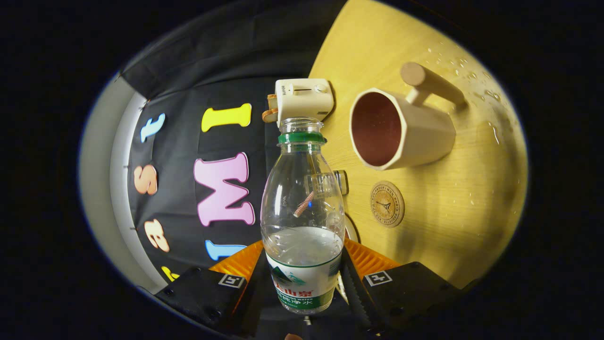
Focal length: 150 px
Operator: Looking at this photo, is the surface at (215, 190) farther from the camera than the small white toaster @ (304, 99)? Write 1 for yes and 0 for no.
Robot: 1
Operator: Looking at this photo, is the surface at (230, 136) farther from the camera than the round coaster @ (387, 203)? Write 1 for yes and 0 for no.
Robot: 1
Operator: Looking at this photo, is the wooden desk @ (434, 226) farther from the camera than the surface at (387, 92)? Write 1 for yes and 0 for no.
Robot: 1
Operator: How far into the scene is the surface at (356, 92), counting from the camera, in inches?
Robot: Approximately 10.7 in
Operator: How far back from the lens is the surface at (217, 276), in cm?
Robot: Approximately 6.1 cm
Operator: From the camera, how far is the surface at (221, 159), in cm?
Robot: Approximately 62.2 cm
